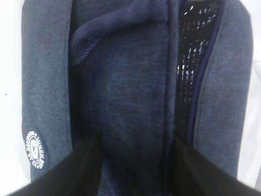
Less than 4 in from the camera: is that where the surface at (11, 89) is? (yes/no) No.
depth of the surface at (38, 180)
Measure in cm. 7.3 cm.
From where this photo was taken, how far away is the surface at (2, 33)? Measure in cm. 21.2 cm.
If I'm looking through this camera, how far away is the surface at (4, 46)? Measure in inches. 8.4 in.
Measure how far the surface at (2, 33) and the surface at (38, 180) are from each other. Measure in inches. 7.7 in.
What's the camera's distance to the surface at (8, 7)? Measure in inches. 8.3 in.
